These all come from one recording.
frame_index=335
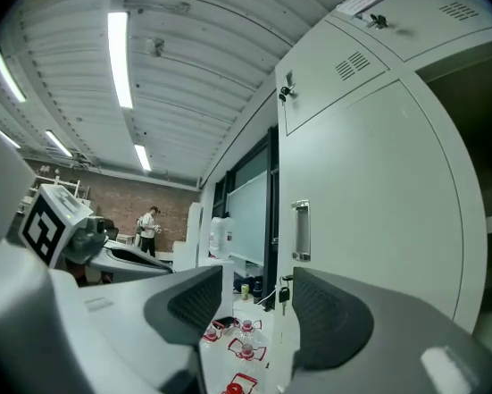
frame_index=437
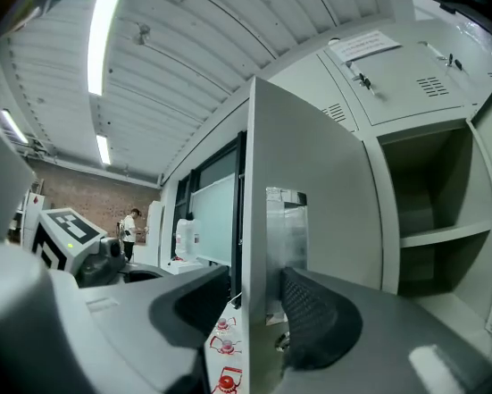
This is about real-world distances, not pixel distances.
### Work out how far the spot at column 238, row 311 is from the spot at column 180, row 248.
88.7 centimeters

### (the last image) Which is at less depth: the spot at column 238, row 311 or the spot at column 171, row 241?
the spot at column 238, row 311

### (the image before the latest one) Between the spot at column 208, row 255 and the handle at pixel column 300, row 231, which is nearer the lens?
the handle at pixel column 300, row 231

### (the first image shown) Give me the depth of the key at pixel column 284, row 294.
18.9 centimeters

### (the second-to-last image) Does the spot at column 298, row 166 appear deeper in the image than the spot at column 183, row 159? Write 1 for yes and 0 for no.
0

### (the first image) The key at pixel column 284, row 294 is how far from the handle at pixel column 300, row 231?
11.2 centimeters

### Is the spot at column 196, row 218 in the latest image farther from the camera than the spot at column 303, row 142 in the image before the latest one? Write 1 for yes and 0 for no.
1

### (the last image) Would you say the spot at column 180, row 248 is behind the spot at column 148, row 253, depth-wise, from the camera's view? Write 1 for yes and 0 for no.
0

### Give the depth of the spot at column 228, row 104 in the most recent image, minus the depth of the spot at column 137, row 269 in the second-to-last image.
147.1 centimeters

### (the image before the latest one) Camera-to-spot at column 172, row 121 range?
203.4 centimeters

